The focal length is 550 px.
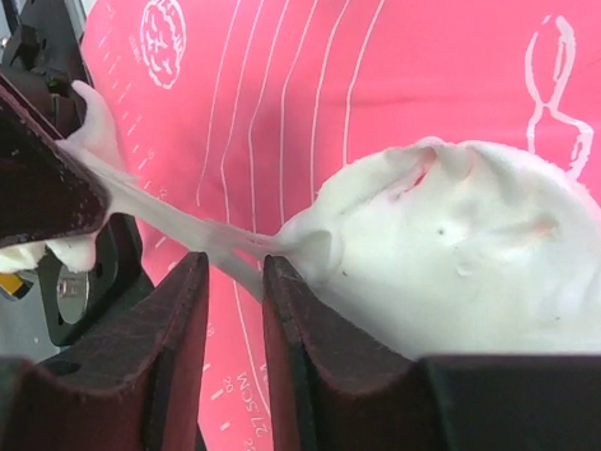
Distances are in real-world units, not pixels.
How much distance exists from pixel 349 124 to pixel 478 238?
0.163 ft

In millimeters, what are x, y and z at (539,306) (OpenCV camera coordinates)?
(44, 15, 107)

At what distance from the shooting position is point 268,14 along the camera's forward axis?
0.17 metres

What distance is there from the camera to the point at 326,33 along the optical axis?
156 millimetres

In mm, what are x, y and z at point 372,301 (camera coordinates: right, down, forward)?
(16, 17, 128)

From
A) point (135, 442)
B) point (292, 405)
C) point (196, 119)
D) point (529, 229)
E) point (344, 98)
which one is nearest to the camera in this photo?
point (135, 442)

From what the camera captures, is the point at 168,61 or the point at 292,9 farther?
the point at 168,61

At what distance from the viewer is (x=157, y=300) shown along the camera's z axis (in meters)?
0.10

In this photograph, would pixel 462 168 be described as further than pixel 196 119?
No

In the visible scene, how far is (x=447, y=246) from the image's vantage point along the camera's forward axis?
11.8 cm

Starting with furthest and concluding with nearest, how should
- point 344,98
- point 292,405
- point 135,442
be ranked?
point 344,98 → point 292,405 → point 135,442

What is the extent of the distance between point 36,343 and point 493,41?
252mm

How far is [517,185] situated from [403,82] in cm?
4.2

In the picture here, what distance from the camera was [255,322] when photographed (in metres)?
0.17

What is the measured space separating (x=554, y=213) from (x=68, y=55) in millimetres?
243

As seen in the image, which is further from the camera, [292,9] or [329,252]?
[292,9]

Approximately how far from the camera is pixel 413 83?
0.14m

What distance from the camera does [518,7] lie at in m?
0.12

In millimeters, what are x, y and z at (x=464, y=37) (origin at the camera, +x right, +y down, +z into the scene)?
(37, -43, 127)

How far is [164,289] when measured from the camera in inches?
4.39

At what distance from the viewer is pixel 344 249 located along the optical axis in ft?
0.44

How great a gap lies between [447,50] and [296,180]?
54 millimetres

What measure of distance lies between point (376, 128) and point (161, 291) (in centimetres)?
6.8
